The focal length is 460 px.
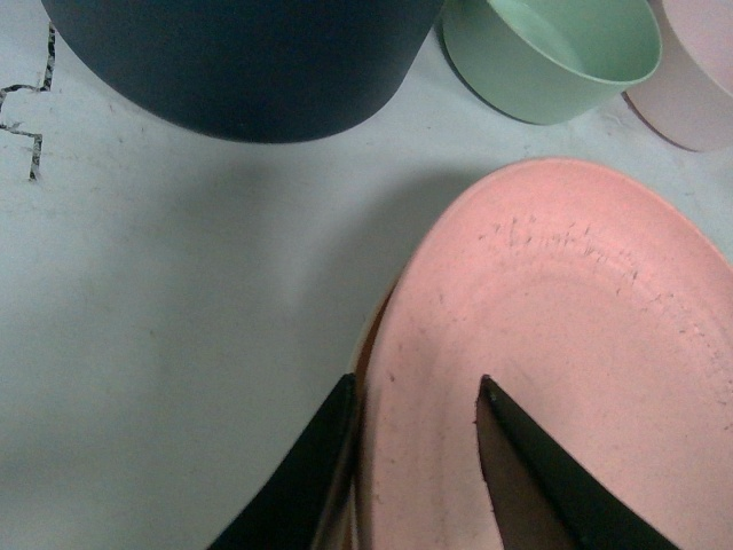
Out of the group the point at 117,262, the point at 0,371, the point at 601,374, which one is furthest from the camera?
the point at 601,374

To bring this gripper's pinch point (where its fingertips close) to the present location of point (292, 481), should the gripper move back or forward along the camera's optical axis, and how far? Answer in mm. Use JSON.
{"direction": "back", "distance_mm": 33}

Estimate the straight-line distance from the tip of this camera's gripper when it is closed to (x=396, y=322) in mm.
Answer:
14

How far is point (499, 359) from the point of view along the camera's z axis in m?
0.155

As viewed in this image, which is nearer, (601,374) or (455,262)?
(455,262)

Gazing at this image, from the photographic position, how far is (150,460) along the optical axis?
0.438 ft

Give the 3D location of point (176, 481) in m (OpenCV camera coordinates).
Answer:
(-0.056, 0.059, 0.133)

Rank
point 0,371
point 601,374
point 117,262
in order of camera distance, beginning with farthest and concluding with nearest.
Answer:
point 601,374 → point 117,262 → point 0,371

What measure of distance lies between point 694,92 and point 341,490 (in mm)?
297

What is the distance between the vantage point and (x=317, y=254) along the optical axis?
0.177 m

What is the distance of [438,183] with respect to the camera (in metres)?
0.211

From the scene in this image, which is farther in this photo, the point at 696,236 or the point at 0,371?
the point at 696,236

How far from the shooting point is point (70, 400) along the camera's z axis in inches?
5.22

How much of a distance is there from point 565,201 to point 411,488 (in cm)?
11.8

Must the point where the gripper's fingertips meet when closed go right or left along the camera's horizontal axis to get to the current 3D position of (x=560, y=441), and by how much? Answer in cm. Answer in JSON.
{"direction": "right", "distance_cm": 5.8}

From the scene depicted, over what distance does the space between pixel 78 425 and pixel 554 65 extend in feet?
0.753

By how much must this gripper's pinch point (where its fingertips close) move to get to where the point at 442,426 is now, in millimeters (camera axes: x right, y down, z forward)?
(13, 21, 31)

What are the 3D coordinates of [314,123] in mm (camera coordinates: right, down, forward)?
(-21, -63, 181)

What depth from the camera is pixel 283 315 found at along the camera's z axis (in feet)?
0.536

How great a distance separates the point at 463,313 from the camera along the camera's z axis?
0.149m

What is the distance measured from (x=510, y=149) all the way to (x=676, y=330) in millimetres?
115

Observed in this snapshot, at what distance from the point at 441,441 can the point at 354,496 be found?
1.92 inches

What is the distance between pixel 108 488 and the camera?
5.02 inches

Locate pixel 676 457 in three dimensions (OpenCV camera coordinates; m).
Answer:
(0.120, 0.068, 0.175)

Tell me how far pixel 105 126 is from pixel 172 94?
1.21 inches

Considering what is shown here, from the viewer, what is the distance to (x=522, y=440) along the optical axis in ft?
0.257
